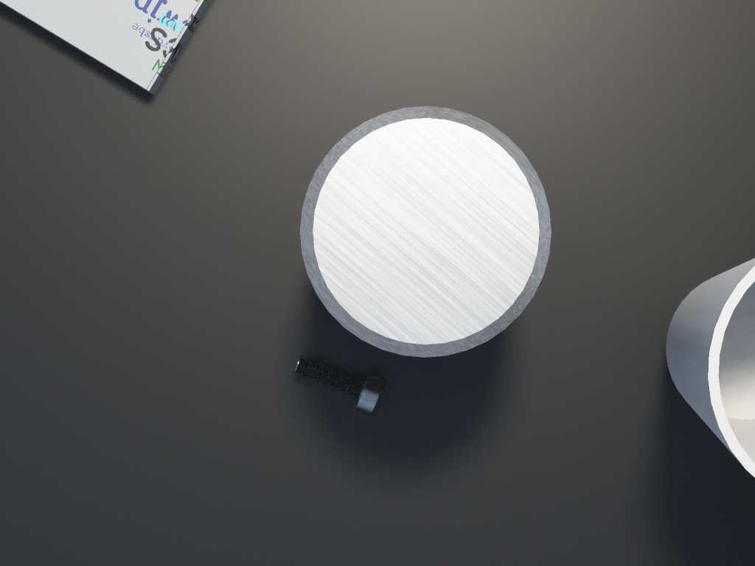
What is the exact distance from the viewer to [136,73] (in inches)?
18.99

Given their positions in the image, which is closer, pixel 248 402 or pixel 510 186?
pixel 510 186

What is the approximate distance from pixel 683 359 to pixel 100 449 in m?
0.217

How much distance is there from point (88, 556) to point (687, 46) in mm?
295

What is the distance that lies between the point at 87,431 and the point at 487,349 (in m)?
0.153

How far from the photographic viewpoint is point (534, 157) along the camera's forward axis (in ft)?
1.622

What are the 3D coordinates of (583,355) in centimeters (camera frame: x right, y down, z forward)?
(7.7, 2.7, 49.5)

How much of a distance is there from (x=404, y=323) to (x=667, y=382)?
152 mm

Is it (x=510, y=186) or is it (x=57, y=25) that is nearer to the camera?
(x=510, y=186)

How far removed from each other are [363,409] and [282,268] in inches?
2.41

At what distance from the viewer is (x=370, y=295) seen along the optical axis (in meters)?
0.385

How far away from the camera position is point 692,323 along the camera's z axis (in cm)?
43.2

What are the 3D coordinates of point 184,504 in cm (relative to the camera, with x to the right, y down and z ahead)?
(-7.2, 8.3, 49.6)

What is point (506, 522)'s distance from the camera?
1.626ft

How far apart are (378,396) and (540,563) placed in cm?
9.0

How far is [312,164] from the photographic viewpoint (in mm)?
495

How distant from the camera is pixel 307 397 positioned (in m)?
0.495

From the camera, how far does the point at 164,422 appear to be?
1.626ft

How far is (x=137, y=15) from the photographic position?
0.482 metres

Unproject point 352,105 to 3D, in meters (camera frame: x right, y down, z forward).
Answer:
(-0.010, -0.067, 0.494)
